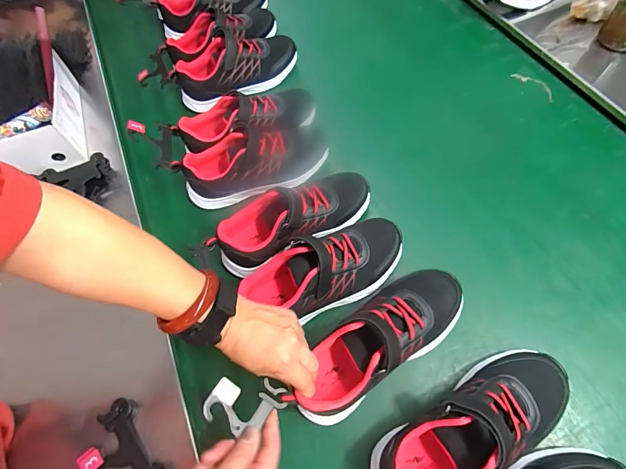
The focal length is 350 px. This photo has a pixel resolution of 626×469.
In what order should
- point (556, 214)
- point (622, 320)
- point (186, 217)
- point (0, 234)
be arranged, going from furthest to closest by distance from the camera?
point (186, 217)
point (556, 214)
point (622, 320)
point (0, 234)

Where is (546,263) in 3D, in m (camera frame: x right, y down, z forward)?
(0.330, 0.040, 0.493)

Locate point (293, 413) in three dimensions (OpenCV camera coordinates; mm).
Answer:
(-24, 217, 422)

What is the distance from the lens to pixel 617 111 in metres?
0.608

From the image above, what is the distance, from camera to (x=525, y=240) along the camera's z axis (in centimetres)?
51.8

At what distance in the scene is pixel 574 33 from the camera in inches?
26.72

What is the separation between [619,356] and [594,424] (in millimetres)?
90

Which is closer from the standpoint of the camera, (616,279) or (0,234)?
(0,234)

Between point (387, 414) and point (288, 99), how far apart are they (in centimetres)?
50.7

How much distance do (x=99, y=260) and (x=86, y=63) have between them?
0.678m

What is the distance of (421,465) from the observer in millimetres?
376

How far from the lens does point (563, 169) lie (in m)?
0.571

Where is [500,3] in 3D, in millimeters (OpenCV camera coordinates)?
(388, -480, 724)

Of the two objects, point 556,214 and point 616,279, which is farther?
point 556,214

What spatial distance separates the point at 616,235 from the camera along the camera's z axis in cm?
49.7

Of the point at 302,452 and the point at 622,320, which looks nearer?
the point at 302,452

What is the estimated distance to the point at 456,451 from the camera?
0.356 meters

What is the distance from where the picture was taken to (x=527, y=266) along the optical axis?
1.628 feet

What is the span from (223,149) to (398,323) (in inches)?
14.75

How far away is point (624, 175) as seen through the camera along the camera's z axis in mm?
548

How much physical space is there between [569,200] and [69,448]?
0.781m

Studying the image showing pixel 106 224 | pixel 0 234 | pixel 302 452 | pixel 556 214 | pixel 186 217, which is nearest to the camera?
pixel 0 234

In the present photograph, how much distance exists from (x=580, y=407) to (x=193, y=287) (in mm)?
460
